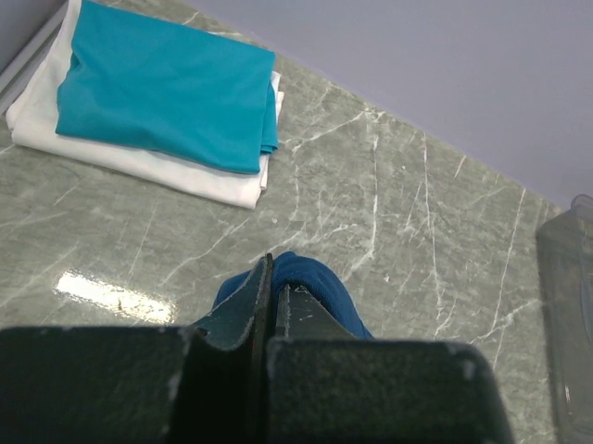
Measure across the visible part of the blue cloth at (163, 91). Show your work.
Real size ~ 23.8 cm
Edge pixels: (71, 66), (275, 121)
Size in pixels = sqrt((275 - 71)**2 + (121 - 66)**2) = 211 px
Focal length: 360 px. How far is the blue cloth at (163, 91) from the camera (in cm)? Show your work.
Depth = focal length * real size / size in pixels = 360 * 23.8 / 211 = 40.6 cm
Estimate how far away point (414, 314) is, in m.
0.50
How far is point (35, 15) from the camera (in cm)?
46.0
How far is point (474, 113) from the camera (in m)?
0.58
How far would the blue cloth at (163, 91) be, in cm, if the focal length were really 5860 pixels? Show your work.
Depth = focal length * real size / size in pixels = 5860 * 23.8 / 211 = 661.0 cm
